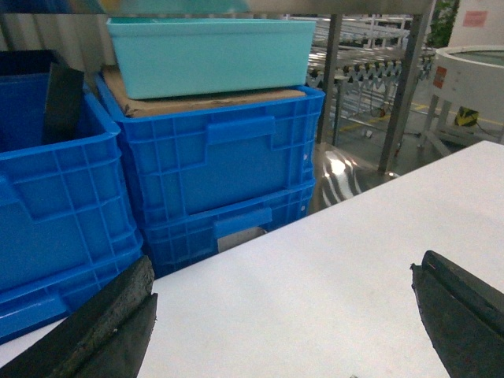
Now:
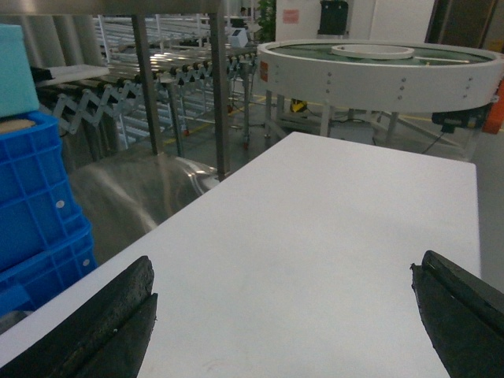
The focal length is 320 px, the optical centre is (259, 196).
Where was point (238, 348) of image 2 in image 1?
hidden
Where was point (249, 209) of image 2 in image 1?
[441, 199]
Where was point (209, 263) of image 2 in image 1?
[408, 233]
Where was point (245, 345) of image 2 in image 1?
hidden
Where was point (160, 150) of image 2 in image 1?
[323, 139]
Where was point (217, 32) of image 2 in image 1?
[418, 33]
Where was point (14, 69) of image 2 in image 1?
[301, 52]
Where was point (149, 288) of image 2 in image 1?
on the gripper
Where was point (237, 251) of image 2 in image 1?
[434, 231]
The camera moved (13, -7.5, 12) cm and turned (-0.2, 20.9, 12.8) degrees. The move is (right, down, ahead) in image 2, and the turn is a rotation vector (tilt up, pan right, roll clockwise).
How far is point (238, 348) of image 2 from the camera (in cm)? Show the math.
In image 1: hidden, so can't triangulate
Depth ≈ 35.7 cm
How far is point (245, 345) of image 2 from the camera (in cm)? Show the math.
In image 1: hidden, so can't triangulate
Depth ≈ 36.0 cm
